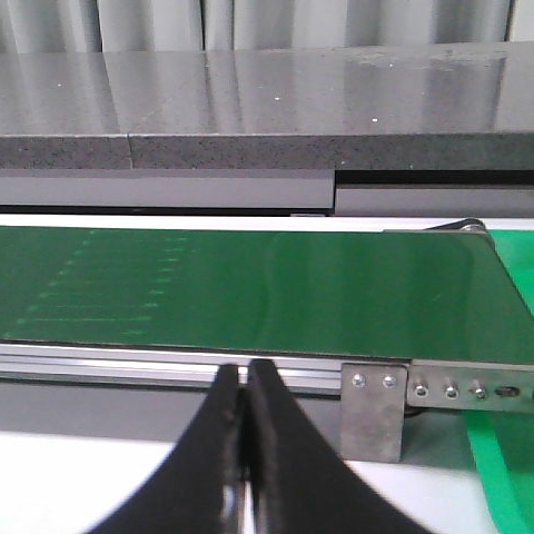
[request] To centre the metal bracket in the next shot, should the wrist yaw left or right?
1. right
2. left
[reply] 1
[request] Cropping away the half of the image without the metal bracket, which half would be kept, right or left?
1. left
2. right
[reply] 2
